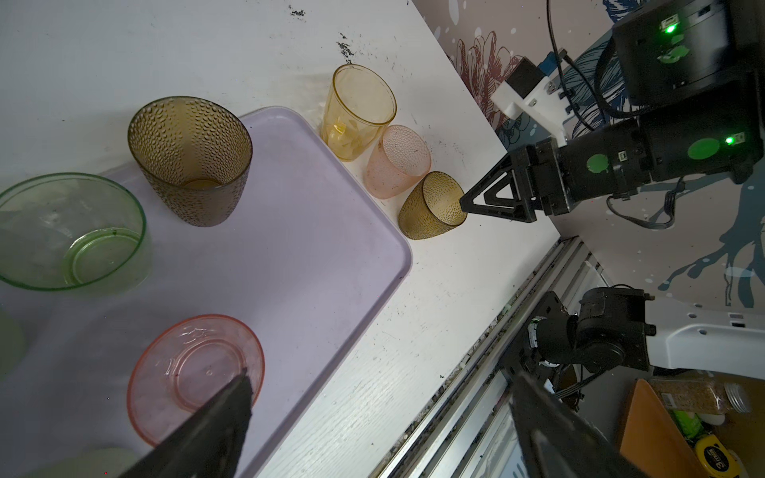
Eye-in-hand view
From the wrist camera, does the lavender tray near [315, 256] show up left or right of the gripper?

left

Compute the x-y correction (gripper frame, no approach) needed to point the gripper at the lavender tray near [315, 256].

left 7.4 cm, then down 7.6 cm

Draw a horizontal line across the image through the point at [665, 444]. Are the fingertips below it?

no

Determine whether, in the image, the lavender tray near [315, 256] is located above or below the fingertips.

above

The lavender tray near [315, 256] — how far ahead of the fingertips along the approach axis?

20.9 cm

